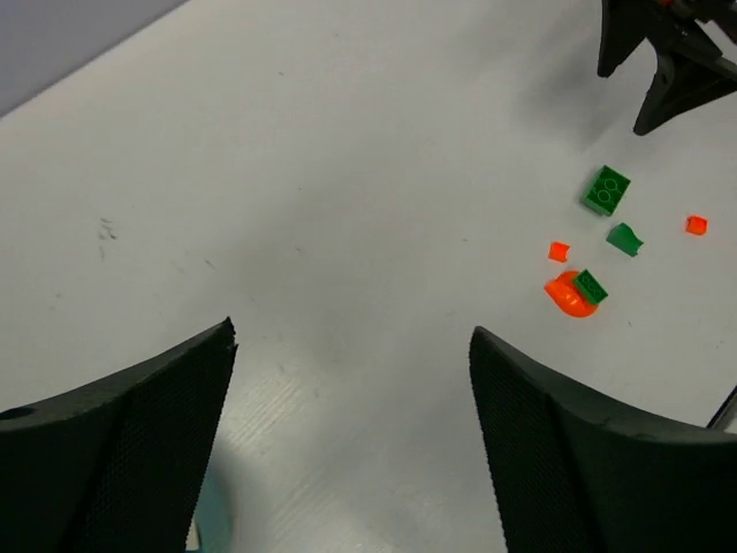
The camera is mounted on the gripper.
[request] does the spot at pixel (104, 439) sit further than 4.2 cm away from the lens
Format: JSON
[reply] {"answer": true}
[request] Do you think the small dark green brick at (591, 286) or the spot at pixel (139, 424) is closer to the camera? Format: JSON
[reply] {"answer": "spot at pixel (139, 424)"}
